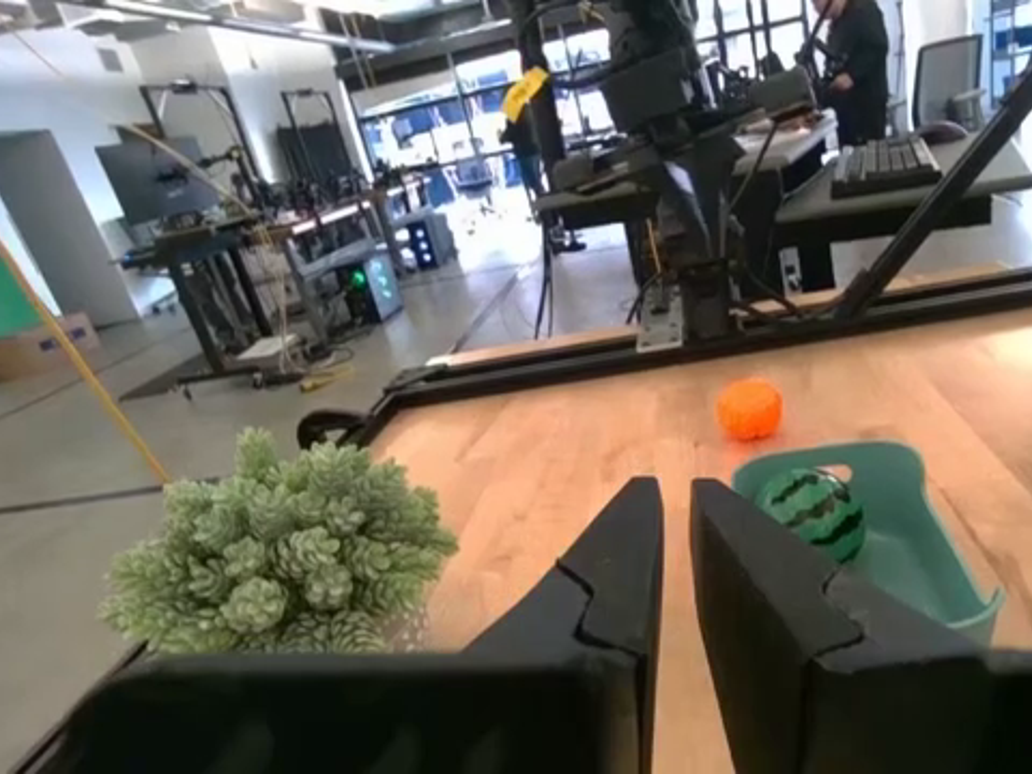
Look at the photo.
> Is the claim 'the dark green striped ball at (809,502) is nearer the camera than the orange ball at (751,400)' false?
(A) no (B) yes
A
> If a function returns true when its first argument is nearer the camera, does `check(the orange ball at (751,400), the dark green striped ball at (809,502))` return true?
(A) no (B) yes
A
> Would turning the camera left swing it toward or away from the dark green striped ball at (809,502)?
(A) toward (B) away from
B
